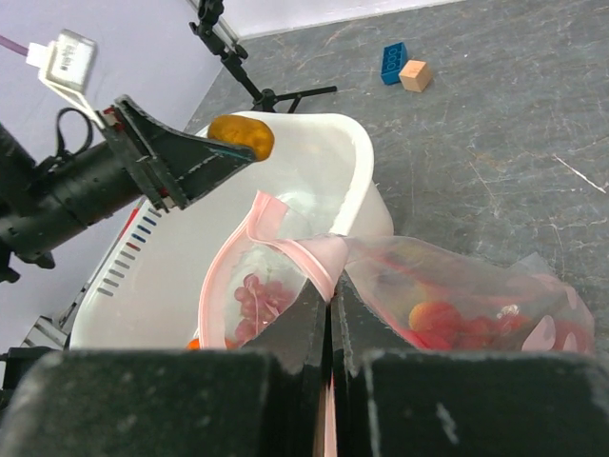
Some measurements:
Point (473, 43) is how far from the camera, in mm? Approx. 566 mm
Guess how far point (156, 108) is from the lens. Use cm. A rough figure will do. Approx. 91 cm
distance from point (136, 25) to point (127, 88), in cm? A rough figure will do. Approx. 13 cm
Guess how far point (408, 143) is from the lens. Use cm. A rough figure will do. Approx. 54 cm
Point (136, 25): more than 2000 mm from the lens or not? No
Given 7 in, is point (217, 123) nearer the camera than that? No
